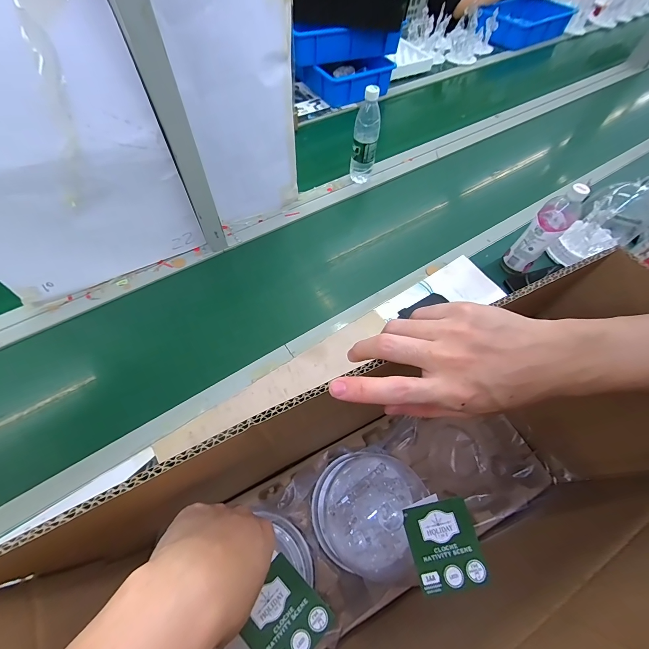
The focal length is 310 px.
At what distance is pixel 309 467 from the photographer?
0.46m

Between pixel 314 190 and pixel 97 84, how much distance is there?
0.51 metres

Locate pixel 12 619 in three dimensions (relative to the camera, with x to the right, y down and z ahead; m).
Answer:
(-0.214, 0.203, 0.211)

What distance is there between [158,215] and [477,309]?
0.67 meters

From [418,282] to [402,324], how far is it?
528mm

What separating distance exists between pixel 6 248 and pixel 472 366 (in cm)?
77.8

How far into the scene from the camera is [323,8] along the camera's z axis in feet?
3.43

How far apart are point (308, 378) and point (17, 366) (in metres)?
0.56

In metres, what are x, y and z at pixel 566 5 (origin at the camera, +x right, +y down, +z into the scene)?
(1.383, -1.826, 1.758)

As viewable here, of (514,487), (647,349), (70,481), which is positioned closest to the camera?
(647,349)

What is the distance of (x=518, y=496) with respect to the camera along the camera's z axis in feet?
1.47

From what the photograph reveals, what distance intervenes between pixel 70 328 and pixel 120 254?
18.6 centimetres

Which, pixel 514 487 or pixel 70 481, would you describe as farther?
pixel 70 481

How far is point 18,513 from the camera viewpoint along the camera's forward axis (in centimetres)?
45.7

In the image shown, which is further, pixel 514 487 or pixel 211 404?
pixel 211 404

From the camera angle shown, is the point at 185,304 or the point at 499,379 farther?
the point at 185,304

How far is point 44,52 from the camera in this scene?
0.41 metres

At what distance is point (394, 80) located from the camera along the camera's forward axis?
4.245 ft

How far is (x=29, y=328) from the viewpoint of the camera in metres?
0.62

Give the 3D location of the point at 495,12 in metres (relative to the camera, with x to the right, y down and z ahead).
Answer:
(0.788, -1.438, 1.418)

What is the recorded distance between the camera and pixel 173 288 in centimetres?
76.2

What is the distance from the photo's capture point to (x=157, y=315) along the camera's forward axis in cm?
74.5

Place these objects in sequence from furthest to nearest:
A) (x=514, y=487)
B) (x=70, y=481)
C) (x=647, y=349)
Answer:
1. (x=70, y=481)
2. (x=514, y=487)
3. (x=647, y=349)
